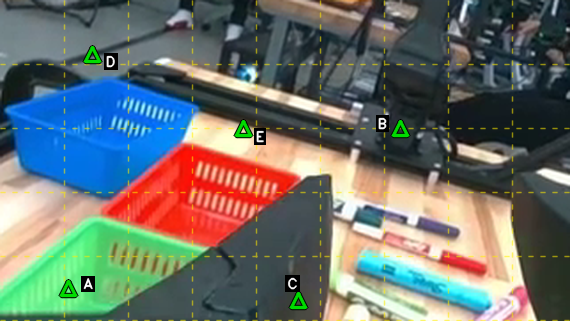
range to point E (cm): 78.1
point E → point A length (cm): 41.6
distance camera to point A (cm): 39.1
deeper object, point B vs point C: point B
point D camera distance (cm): 356.1
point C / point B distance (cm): 68.9
